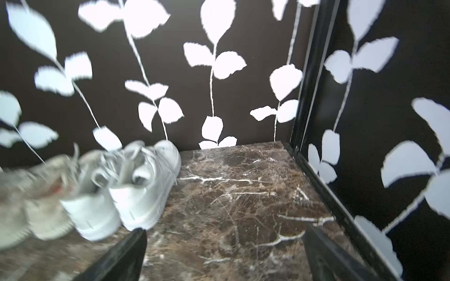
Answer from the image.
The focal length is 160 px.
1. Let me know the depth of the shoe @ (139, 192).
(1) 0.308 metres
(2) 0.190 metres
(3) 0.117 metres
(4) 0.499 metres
1
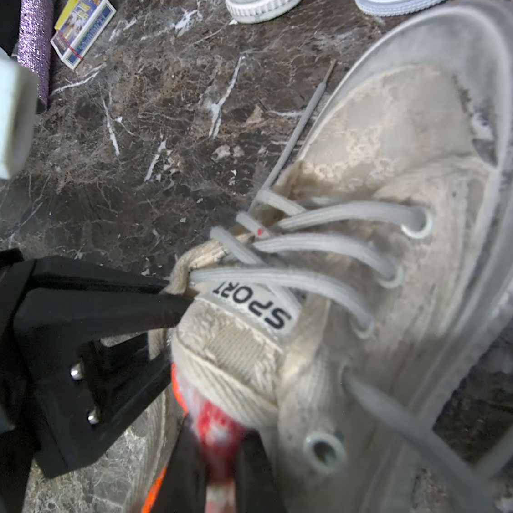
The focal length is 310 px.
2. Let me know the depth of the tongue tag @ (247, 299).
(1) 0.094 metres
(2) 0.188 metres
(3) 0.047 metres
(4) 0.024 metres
1
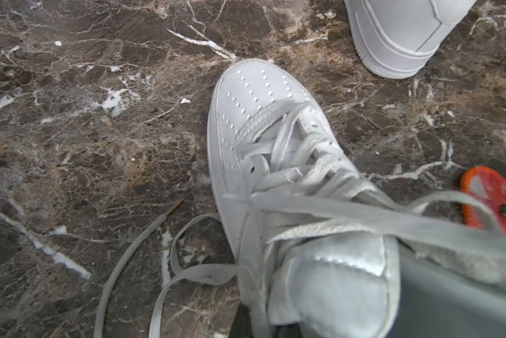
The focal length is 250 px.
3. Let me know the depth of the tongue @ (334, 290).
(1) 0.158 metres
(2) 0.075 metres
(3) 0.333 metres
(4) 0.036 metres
2
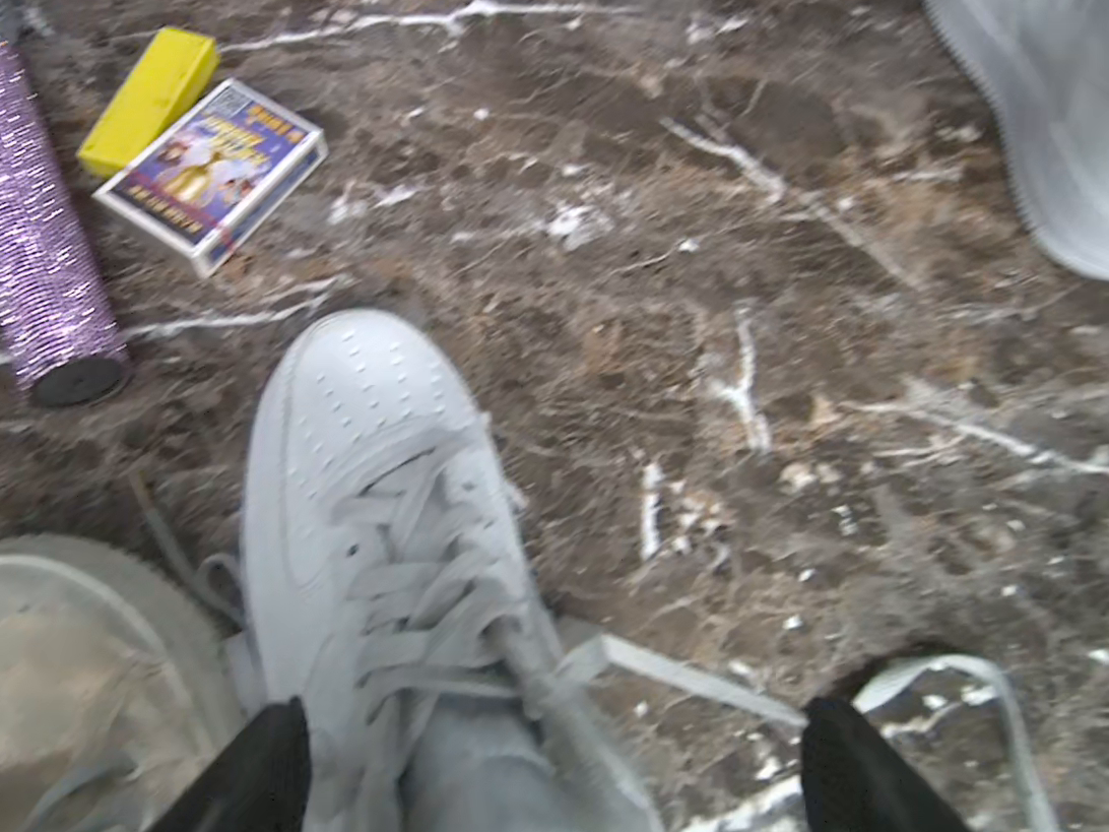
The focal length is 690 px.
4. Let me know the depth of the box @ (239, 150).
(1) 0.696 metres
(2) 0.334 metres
2
